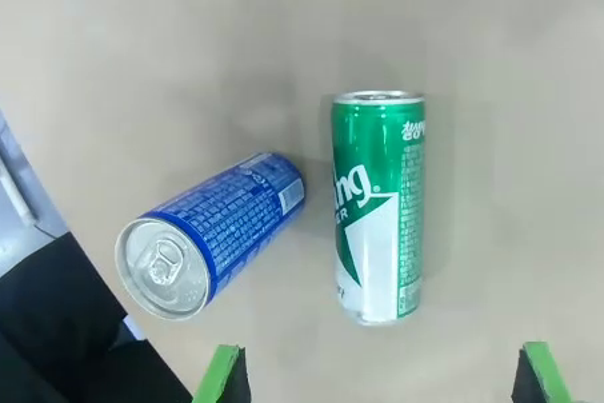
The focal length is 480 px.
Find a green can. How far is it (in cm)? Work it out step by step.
Location: (378, 124)
Edge pixels: (335, 207), (422, 207)
Size in the image = 422 − 335 = 87 px
True size ≈ 4.8 cm
Distance from the camera = focal length × true size / size in the image = 480 × 4.8 / 87 = 26.5 cm
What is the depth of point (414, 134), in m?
0.25
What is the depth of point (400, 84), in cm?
27.9
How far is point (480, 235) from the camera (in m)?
0.30
